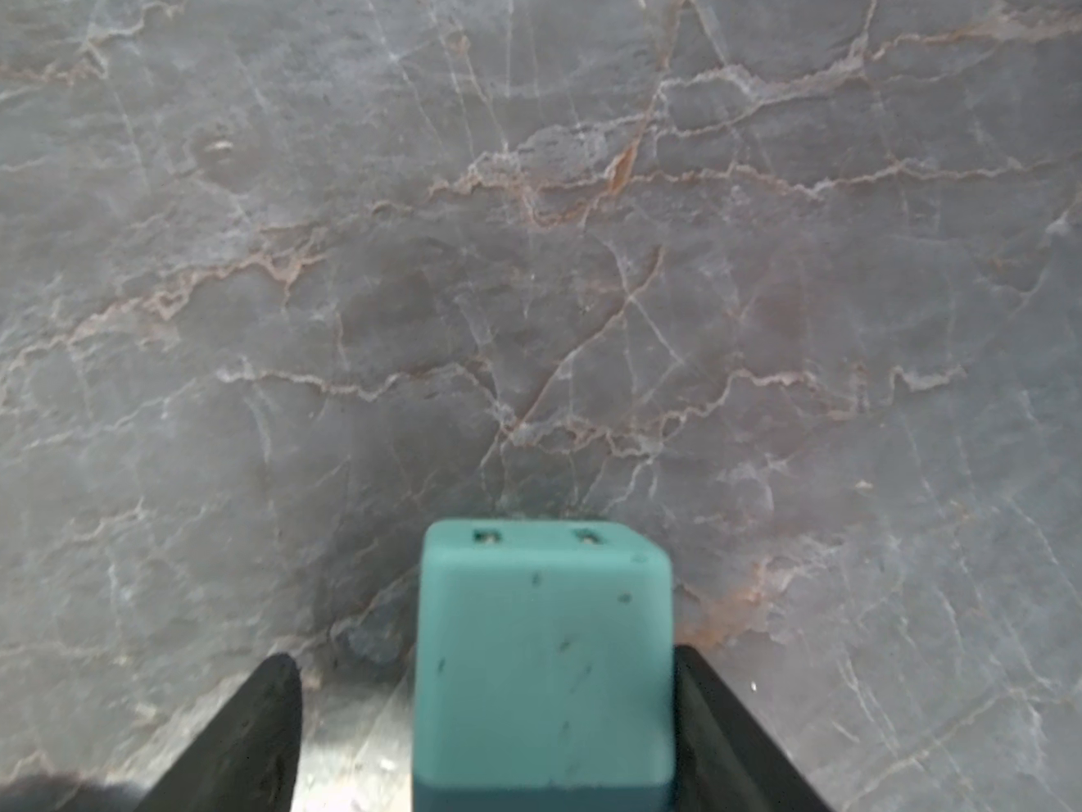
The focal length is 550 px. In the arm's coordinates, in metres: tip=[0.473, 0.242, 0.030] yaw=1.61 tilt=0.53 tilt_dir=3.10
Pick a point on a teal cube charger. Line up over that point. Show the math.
Teal cube charger: pixel (541, 675)
Going straight down, the gripper lands at: (476, 698)
Error right in the image: about 0.008 m
Error up in the image: about 0.011 m
Image right, in the arm's axes = (cos(yaw), sin(yaw)) = (cos(1.61), sin(1.61)) = (-0.039, 0.999)
Image up, in the arm's axes = (-sin(yaw), cos(yaw)) = (-0.999, -0.039)
Move = error right * image right + error up * image up = 0.008 * (-0.039, 0.999) + 0.011 * (-0.999, -0.039) = (-0.011, 0.008) m
Target = tip + move = (0.473, 0.242) + (-0.011, 0.008) = (0.462, 0.250) m
Length of the move = sqrt((-0.011)^2 + 0.008^2) = 0.014 m
Lined up already (within 0.02 m)? 0.014 < 0.02, so yes
